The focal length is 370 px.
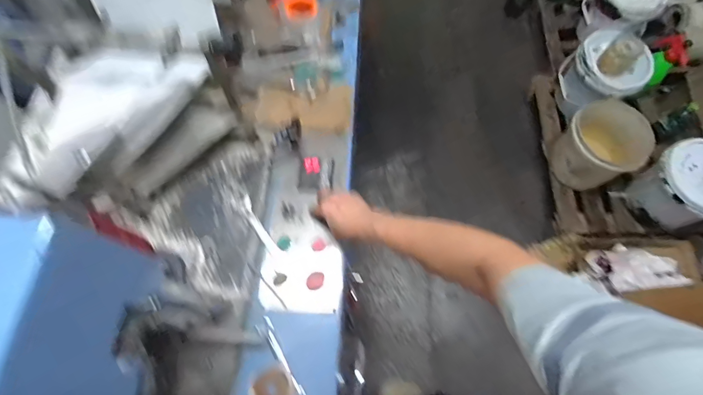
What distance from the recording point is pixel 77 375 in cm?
28.2

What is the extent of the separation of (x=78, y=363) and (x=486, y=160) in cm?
152.0

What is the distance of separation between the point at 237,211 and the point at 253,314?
0.644 ft

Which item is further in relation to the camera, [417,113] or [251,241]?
[417,113]

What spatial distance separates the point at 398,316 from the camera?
4.772 feet

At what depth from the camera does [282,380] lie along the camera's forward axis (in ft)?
2.12

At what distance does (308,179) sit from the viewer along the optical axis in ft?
2.53

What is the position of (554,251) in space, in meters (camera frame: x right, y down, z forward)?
(0.784, 0.208, 1.393)

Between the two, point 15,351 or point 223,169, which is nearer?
point 15,351

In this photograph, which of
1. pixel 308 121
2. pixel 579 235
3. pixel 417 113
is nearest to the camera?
pixel 308 121

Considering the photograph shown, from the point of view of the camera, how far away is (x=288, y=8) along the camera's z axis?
2.888 feet

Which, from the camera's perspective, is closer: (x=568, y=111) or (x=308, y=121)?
(x=308, y=121)

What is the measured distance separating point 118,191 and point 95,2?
0.38 m

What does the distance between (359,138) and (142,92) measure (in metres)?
1.09

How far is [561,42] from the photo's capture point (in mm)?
1729

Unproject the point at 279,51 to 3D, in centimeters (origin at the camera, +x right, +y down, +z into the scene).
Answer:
(-16.3, -33.5, 85.8)

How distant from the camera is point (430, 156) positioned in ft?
5.43

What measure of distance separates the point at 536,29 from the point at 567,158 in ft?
2.59

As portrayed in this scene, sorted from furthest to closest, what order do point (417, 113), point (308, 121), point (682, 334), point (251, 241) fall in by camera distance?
point (417, 113) → point (308, 121) → point (251, 241) → point (682, 334)

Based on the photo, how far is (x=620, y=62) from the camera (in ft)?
4.26

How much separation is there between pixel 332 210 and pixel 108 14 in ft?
1.87

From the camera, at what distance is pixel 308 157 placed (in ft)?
2.58

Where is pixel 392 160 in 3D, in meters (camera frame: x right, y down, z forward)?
(0.187, -0.167, 1.662)
